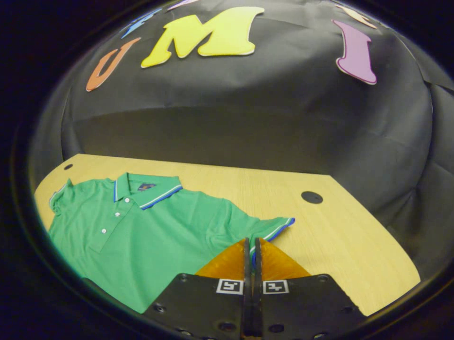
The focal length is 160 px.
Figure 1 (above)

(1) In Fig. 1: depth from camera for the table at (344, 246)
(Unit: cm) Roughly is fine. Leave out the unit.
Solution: 16
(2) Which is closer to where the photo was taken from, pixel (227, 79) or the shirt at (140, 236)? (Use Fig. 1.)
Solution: shirt at (140, 236)
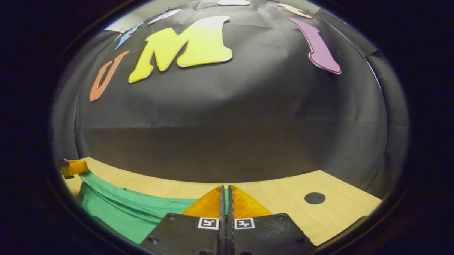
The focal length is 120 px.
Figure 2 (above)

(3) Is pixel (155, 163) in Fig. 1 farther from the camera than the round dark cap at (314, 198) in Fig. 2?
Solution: yep
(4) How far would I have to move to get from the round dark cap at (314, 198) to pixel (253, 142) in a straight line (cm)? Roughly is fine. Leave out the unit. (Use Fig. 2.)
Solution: 23
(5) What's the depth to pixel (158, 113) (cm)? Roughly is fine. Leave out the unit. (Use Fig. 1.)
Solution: 36
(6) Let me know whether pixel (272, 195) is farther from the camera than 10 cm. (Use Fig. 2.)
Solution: yep
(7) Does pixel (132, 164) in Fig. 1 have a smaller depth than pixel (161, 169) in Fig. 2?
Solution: nope
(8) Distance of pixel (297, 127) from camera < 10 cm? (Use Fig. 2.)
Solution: nope
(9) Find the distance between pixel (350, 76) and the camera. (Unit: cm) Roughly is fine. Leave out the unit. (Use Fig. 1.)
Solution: 22
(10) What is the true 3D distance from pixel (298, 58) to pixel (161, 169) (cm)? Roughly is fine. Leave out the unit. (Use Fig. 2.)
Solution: 52
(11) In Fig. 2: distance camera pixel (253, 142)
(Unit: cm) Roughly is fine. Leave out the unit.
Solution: 27
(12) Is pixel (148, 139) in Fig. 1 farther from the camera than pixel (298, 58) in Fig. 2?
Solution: yep
